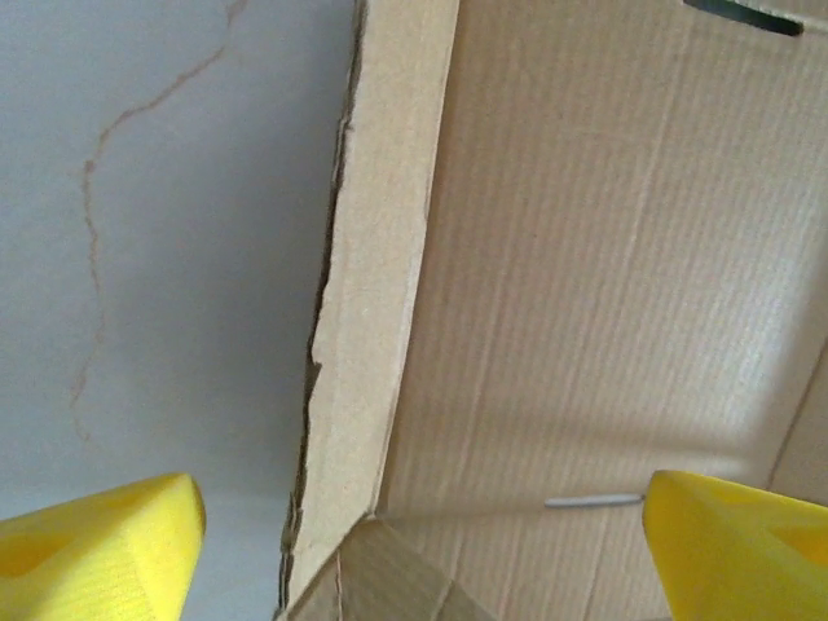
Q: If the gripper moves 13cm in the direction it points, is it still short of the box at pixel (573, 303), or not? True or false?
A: false
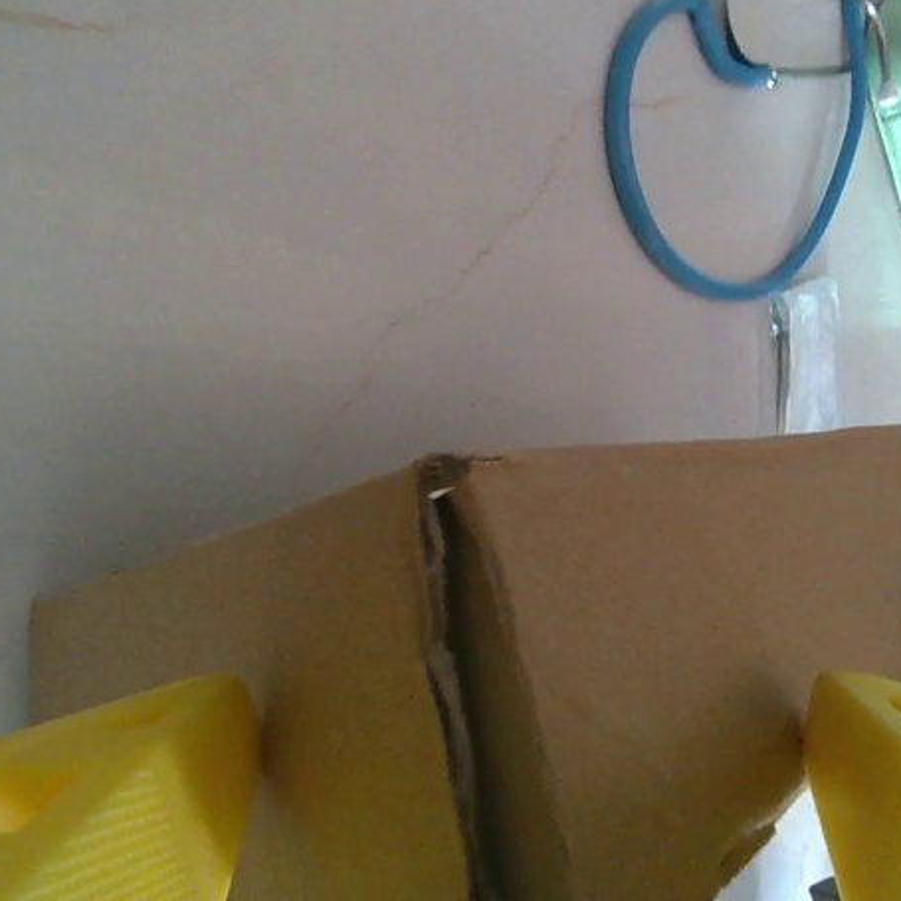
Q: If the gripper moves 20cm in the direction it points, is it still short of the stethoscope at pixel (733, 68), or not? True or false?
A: true
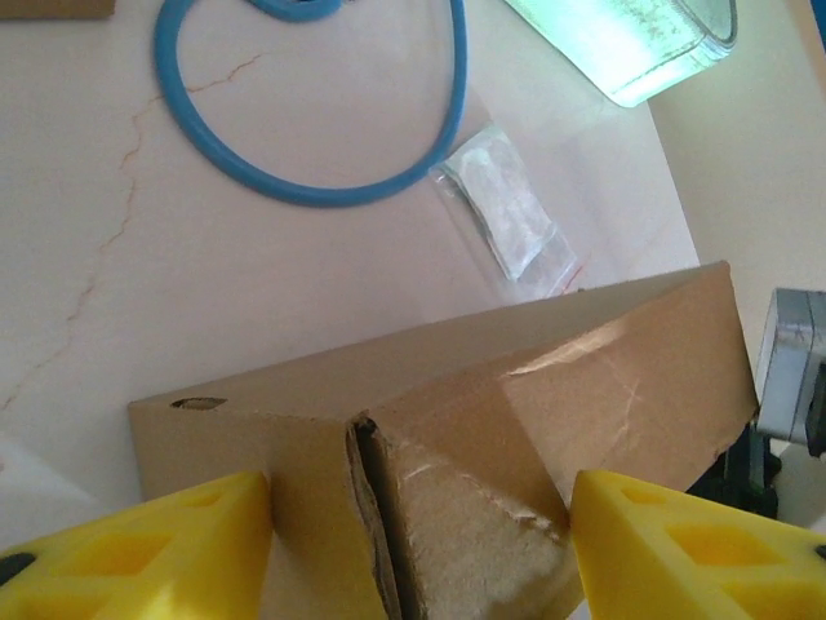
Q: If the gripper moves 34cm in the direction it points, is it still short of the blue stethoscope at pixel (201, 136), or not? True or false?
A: false
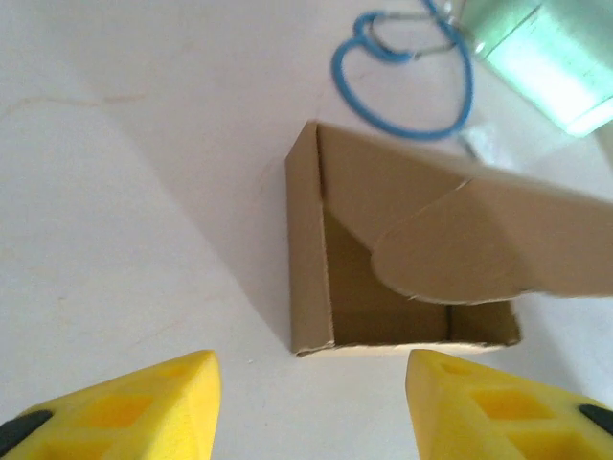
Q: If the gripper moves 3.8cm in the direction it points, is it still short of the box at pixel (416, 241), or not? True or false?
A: true
